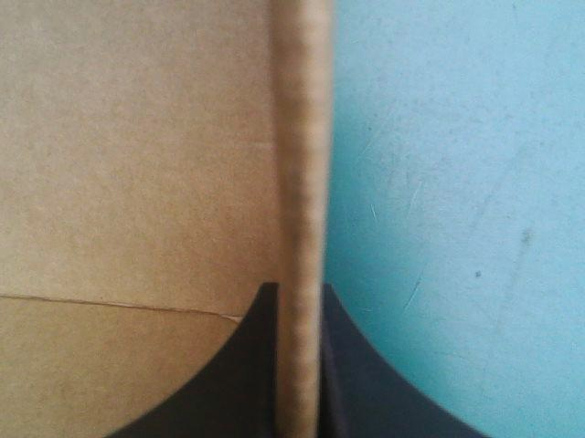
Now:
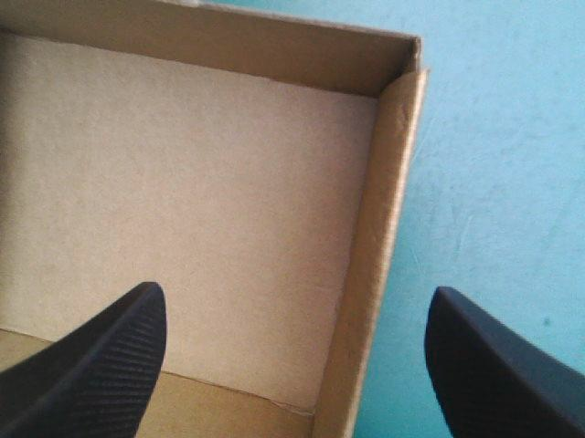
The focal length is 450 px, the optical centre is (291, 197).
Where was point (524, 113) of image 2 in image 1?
[470, 101]
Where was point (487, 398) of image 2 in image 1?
on the gripper
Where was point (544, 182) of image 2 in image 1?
[482, 158]
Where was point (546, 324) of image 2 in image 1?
[476, 276]
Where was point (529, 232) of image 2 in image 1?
[468, 198]
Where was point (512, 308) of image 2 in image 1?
[449, 261]
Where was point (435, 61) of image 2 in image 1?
[403, 55]
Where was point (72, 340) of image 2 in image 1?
on the gripper
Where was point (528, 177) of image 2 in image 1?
[470, 153]
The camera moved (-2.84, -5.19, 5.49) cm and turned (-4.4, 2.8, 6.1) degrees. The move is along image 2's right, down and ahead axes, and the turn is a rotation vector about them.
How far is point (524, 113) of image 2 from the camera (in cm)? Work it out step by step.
Same point in image 1: (470, 101)
Lens distortion: small
Corrected for the turn = (470, 101) rotated by (4.4, -2.8, -6.1) degrees = (435, 49)
Shift in x = 435 − 524 = -89 px
Pixels from centre = 435 − 291 = 144 px
Depth = (focal length × move right − pixels from centre × move ahead) ÷ shift = (450 × (-2.84) − 144 × 5.49) ÷ (-89) = (-1278 − 790.56) ÷ (-89) = -2068.56 ÷ (-89) = 23.2 cm
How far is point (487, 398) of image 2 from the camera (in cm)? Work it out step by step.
Same point in image 1: it moves with the camera, so can't triangulate
Depth by eye ≈ 8.9 cm
